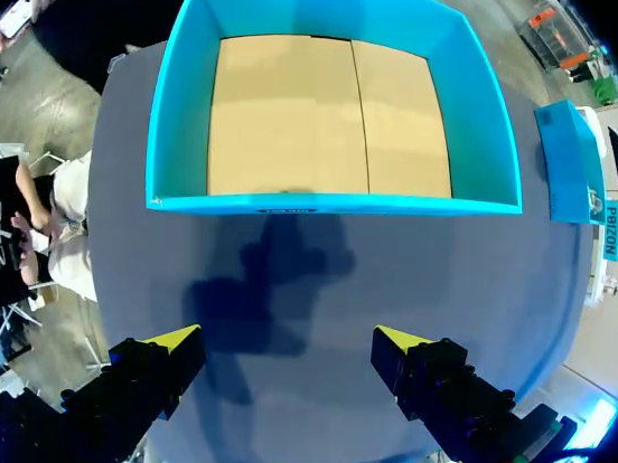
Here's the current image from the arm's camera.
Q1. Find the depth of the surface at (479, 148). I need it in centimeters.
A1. approximately 24.3 cm

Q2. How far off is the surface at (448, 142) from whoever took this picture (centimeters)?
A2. approximately 31.3 cm

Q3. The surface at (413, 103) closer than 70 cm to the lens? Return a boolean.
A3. true

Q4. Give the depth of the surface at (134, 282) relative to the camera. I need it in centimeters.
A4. approximately 28.1 cm

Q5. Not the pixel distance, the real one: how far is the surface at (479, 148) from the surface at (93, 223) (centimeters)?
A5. approximately 59.0 cm

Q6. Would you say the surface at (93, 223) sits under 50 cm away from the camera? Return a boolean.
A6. true

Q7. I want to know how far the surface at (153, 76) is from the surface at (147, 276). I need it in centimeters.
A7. approximately 32.9 cm

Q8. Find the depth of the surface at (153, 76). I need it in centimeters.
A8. approximately 26.6 cm

